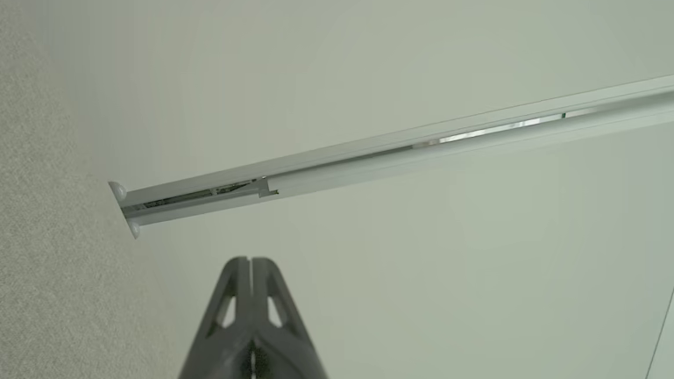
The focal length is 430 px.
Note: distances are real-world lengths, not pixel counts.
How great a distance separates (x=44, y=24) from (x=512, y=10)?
68.9 cm

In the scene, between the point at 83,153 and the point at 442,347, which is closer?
the point at 83,153

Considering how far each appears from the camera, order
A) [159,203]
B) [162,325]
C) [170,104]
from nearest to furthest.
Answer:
[162,325], [170,104], [159,203]

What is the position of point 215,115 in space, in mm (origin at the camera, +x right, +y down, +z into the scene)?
(-196, -121, 686)

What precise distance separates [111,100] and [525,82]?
662 millimetres

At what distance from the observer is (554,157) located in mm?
821

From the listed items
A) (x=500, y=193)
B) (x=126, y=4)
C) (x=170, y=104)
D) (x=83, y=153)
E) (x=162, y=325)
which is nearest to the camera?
(x=83, y=153)

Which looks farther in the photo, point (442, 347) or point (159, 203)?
point (442, 347)

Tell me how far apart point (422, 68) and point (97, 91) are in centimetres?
51.0

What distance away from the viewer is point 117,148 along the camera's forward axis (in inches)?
26.55

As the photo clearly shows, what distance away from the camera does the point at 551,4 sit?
71.7 cm

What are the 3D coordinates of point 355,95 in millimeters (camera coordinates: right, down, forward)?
(27, -150, 718)

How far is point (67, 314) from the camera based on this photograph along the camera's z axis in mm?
242

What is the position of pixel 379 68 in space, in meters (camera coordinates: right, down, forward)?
(0.064, -0.186, 0.708)

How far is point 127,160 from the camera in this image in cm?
68.7

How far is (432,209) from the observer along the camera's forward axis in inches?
32.42

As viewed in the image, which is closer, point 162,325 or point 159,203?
point 162,325

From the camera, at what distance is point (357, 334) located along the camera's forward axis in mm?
927

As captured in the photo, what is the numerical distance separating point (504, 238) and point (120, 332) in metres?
0.751

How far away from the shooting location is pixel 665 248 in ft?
3.129

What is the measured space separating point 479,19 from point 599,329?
0.756 metres

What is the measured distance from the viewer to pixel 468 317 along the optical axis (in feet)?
3.129

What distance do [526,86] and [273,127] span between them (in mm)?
414
